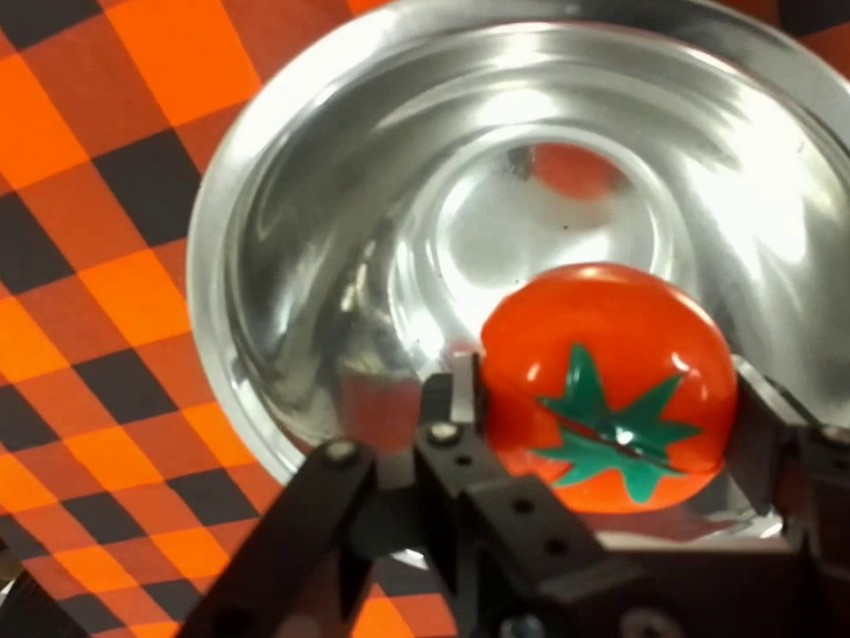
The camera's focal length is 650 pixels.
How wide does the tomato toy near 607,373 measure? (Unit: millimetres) 54 millimetres
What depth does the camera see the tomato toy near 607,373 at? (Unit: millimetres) 139 millimetres
